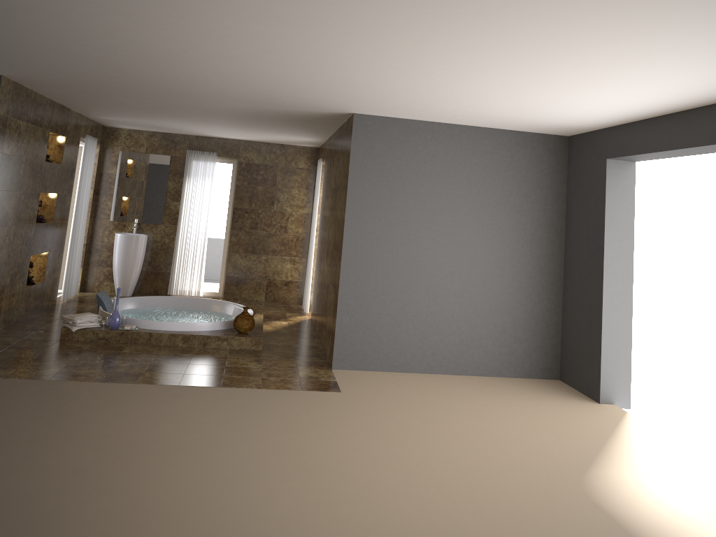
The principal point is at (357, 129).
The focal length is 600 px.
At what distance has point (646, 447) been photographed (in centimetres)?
439

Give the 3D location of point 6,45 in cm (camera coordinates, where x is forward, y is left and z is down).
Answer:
(441, 257, -62)

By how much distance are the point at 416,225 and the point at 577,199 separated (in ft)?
5.46

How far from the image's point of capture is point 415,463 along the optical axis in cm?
376

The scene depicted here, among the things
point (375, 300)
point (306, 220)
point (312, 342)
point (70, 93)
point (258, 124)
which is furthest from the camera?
point (306, 220)

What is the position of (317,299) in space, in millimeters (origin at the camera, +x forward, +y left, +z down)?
(7707, 513, 2169)

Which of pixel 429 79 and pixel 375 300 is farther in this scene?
pixel 375 300

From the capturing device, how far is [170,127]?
8812mm

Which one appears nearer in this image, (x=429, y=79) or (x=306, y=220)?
(x=429, y=79)

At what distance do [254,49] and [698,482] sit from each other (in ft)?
13.0

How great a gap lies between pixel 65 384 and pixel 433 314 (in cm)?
330

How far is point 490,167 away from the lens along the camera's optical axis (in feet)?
20.6

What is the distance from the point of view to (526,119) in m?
5.66

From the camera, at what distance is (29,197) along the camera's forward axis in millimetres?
6623

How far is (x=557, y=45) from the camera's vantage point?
10.8ft

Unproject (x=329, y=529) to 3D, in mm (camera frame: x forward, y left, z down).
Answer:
(2889, 135, 1913)

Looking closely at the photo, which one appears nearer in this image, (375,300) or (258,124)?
(375,300)

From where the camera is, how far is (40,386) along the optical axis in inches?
181

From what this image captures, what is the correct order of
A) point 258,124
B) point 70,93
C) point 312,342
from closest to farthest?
point 70,93 < point 312,342 < point 258,124

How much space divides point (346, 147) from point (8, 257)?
12.0 ft

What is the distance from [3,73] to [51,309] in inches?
135

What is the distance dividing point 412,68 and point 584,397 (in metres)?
3.67

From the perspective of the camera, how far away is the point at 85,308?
7728mm
